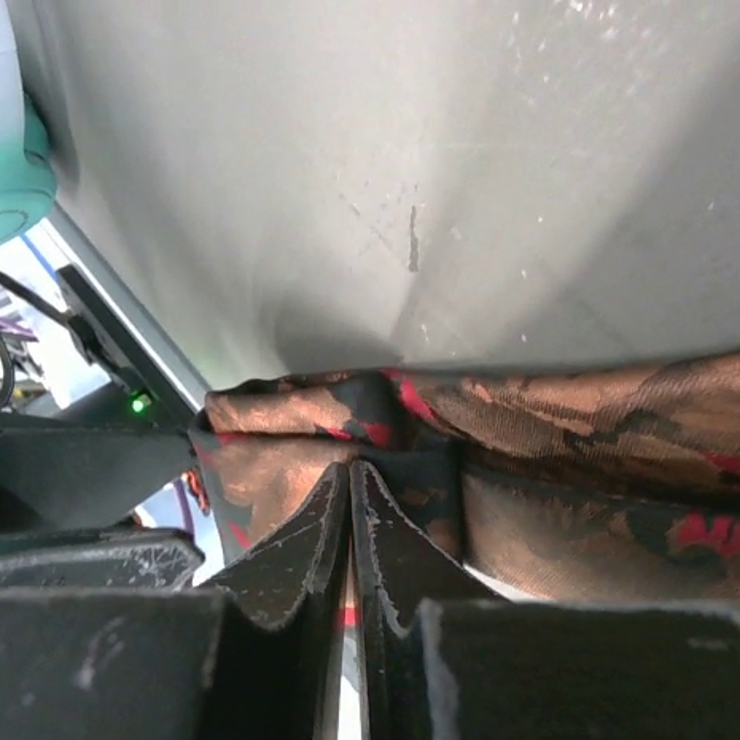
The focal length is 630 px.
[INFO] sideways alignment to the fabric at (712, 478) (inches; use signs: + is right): +2.1
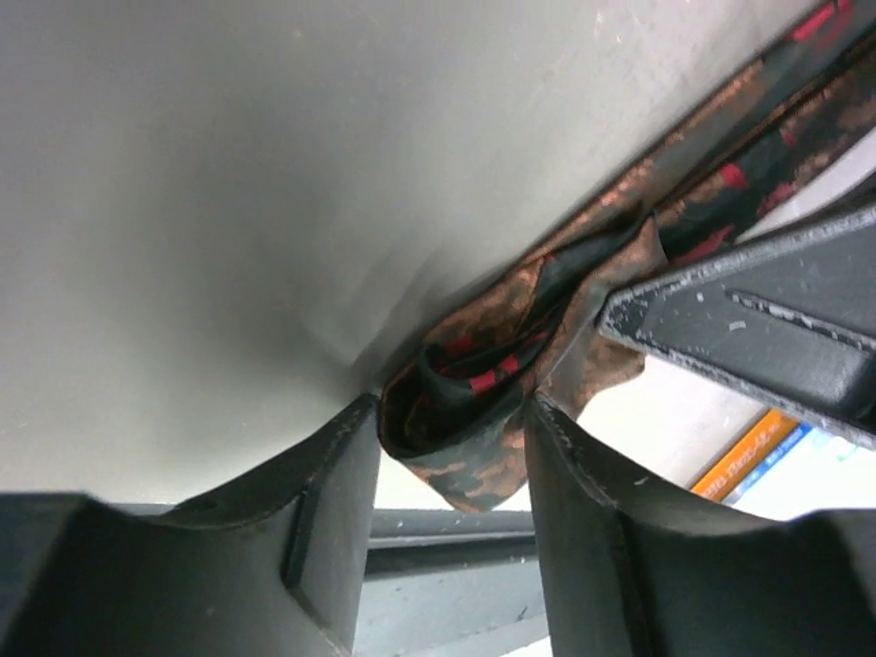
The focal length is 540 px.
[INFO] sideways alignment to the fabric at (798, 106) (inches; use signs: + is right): +4.0
